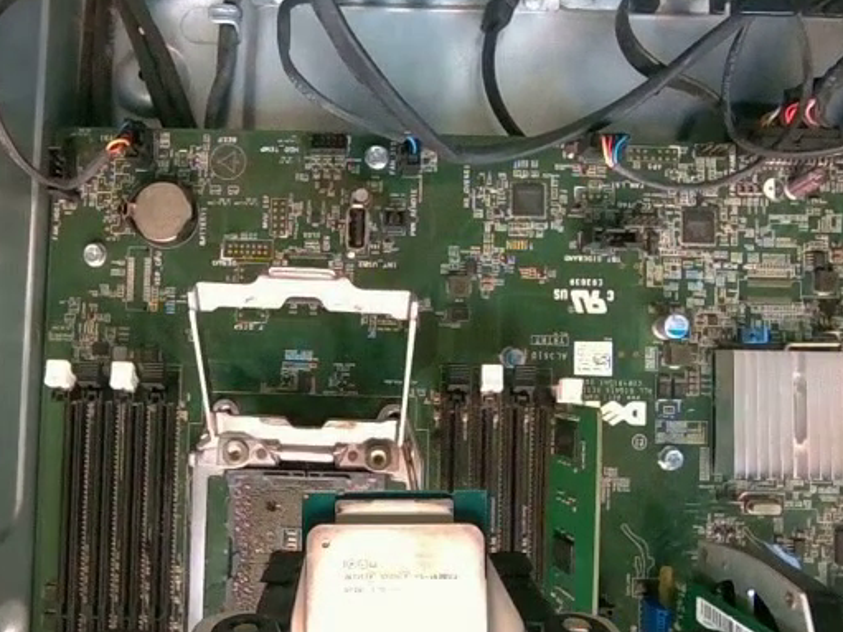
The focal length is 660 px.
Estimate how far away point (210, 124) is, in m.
0.235
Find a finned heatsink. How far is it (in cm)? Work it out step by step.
Location: (791, 416)
Edge pixels: (792, 352), (792, 479)
Apparent span = 479 - 352 = 127 px
Physical span ≈ 4.0 cm
Depth = focal length · physical span / apparent span = 660 · 4.0 / 127 = 20.8 cm
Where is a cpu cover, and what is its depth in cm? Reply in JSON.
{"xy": [304, 296], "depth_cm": 21.8}
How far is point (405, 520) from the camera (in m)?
0.158
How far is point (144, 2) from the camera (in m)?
0.233
